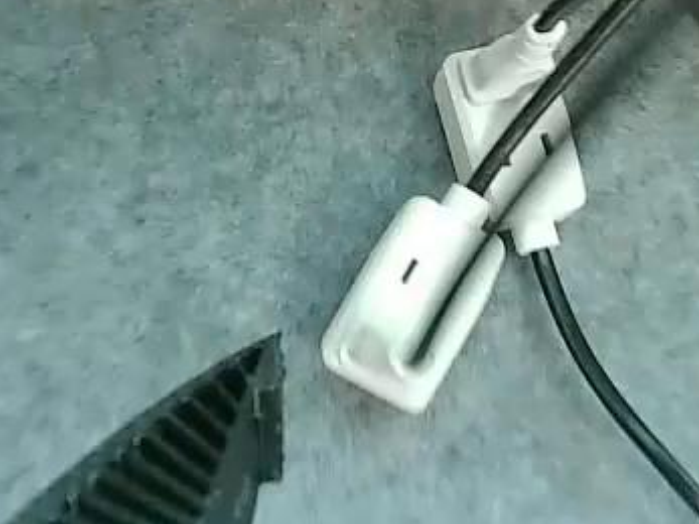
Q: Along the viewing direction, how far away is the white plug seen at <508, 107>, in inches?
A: The depth is 9.5 in.
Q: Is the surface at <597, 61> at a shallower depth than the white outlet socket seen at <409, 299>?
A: nope
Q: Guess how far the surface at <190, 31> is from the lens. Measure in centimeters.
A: It's roughly 26.0 cm from the lens.
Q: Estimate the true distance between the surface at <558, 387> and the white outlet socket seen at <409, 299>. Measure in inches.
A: They're about 2.2 in apart.
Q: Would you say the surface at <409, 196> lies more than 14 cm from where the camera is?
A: yep
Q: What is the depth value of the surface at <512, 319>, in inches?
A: Close to 9.9 in.
